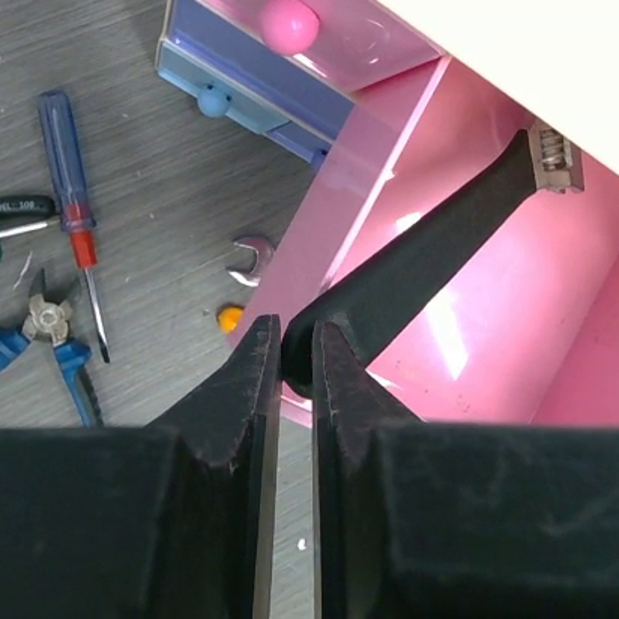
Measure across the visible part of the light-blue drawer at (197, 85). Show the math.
Actual size ≈ 7.5 cm
Edges: (158, 61), (271, 130)
Size in the image = sqrt((271 - 158)^2 + (130 - 61)^2) = 132 px
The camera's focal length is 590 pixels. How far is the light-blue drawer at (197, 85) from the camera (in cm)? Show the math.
Distance = focal length * actual size / size in the image = 590 * 7.5 / 132 = 33.5 cm
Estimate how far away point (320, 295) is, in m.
0.160
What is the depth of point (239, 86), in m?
0.298
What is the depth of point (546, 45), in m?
0.166
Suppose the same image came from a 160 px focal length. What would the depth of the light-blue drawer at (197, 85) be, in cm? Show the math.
Distance = focal length * actual size / size in the image = 160 * 7.5 / 132 = 9.1 cm
